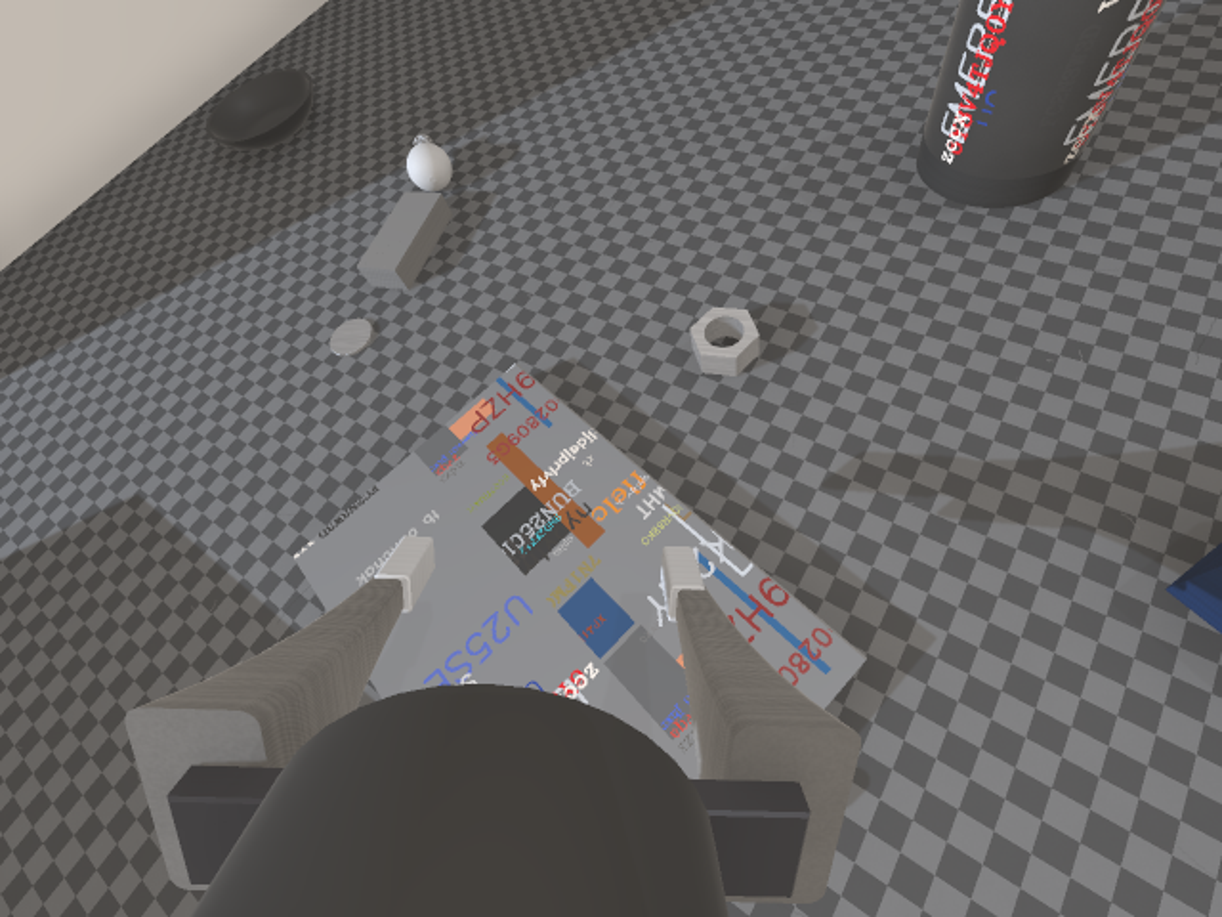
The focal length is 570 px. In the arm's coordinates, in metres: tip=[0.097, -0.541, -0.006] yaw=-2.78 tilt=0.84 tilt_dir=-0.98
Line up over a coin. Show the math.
Coin: pixel (352, 337)
Spot straight below the gripper: (587, 597)
Offset right in the image ≈ -0.139 m
Offset up in the image ≈ 0.146 m
Image right, in the arm's axes = (cos(yaw), sin(yaw)) = (cos(-2.78), sin(-2.78)) = (-0.935, -0.354)
Image up, in the arm's axes = (-sin(yaw), cos(yaw)) = (0.354, -0.935)
Move = offset right * image right + offset up * image up = -0.139 * (-0.935, -0.354) + 0.146 * (0.354, -0.935) = (0.182, -0.087) m
Target = tip + move = (0.097, -0.541) + (0.182, -0.087) = (0.279, -0.628) m
Distance to move = sqrt(0.182^2 + (-0.087)^2) = 0.202 m
Lined up before moving (within 0.02 m)? 0.202 >= 0.02, so no
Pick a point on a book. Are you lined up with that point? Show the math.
Book: pixel (556, 570)
Spot straight below the gripper: (587, 597)
Offset right in the image ≈ -0.012 m
Offset up in the image ≈ 0.011 m
Image right, in the arm's axes = (cos(yaw), sin(yaw)) = (cos(-2.78), sin(-2.78)) = (-0.935, -0.354)
Image up, in the arm's axes = (-sin(yaw), cos(yaw)) = (0.354, -0.935)
Move = offset right * image right + offset up * image up = -0.012 * (-0.935, -0.354) + 0.011 * (0.354, -0.935) = (0.015, -0.006) m
Target = tip + move = (0.097, -0.541) + (0.015, -0.006) = (0.112, -0.547) m
Distance to move = sqrt(0.015^2 + (-0.006)^2) = 0.016 m
Lined up (within 0.02 m)? 0.016 < 0.02, so yes
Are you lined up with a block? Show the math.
Block: pixel (405, 241)
Spot straight below the gripper: (587, 597)
Offset right in the image ≈ -0.111 m
Offset up in the image ≈ 0.198 m
Image right, in the arm's axes = (cos(yaw), sin(yaw)) = (cos(-2.78), sin(-2.78)) = (-0.935, -0.354)
Image up, in the arm's axes = (-sin(yaw), cos(yaw)) = (0.354, -0.935)
Move = offset right * image right + offset up * image up = -0.111 * (-0.935, -0.354) + 0.198 * (0.354, -0.935) = (0.174, -0.146) m
Target = tip + move = (0.097, -0.541) + (0.174, -0.146) = (0.271, -0.687) m
Distance to move = sqrt(0.174^2 + (-0.146)^2) = 0.227 m
Lined up (within 0.02 m)? 0.227 >= 0.02, so no
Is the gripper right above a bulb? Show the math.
Bulb: pixel (428, 165)
Spot straight below the gripper: (587, 597)
Offset right in the image ≈ -0.105 m
Offset up in the image ≈ 0.254 m
Image right, in the arm's axes = (cos(yaw), sin(yaw)) = (cos(-2.78), sin(-2.78)) = (-0.935, -0.354)
Image up, in the arm's axes = (-sin(yaw), cos(yaw)) = (0.354, -0.935)
Move = offset right * image right + offset up * image up = -0.105 * (-0.935, -0.354) + 0.254 * (0.354, -0.935) = (0.188, -0.200) m
Target = tip + move = (0.097, -0.541) + (0.188, -0.200) = (0.285, -0.741) m
Distance to move = sqrt(0.188^2 + (-0.200)^2) = 0.274 m
Lined up (within 0.02 m)? 0.274 >= 0.02, so no
